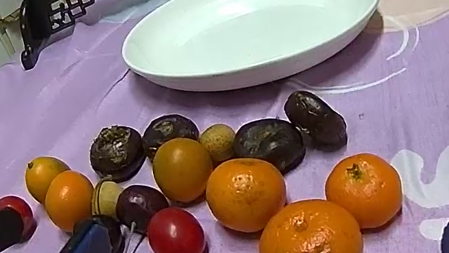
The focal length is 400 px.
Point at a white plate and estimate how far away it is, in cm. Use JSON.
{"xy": [268, 24], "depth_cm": 40.5}
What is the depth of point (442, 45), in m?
0.307
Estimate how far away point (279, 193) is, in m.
0.194
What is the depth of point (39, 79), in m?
0.469
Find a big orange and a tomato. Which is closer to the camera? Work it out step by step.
Big orange: pixel (310, 245), depth ≈ 15.2 cm
Tomato: pixel (174, 233), depth ≈ 18.3 cm
Depths: 15.2 < 18.3
Closer: big orange
